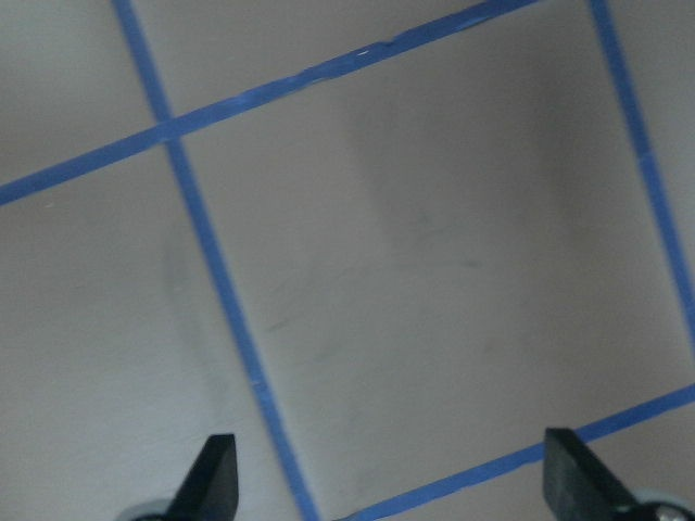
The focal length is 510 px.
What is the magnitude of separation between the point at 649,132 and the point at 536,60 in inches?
2.93

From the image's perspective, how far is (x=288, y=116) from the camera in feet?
0.890

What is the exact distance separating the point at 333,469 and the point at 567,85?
24.9 cm

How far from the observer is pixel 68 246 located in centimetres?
27.3

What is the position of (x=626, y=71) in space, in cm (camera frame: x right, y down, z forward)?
(15.0, -10.3, 27.4)

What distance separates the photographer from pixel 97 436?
28.1 centimetres

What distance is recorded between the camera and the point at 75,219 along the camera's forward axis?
272 millimetres

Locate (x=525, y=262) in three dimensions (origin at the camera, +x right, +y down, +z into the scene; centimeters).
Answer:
(9.7, 0.1, 28.0)

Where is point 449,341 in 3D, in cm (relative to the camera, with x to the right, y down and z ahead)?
(5.5, 4.5, 28.2)

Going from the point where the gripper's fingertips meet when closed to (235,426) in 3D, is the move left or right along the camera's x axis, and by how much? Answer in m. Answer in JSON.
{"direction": "left", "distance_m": 0.076}

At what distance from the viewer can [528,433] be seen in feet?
0.941

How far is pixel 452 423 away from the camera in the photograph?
0.285 meters

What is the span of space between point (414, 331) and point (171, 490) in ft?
0.536

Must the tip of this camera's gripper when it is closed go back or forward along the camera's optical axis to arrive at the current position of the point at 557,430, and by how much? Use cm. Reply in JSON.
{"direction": "back", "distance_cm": 2.0}

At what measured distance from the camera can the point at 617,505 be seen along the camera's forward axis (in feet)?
0.357

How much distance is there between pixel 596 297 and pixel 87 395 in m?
0.288

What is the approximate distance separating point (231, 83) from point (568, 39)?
0.183m

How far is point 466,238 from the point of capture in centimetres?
27.8

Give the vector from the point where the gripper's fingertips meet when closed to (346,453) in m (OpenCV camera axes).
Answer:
(-0.013, 0.051, 0.125)

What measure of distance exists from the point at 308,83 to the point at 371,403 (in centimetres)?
17.9

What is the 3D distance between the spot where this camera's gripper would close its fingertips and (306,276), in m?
0.132

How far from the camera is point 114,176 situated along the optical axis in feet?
0.890
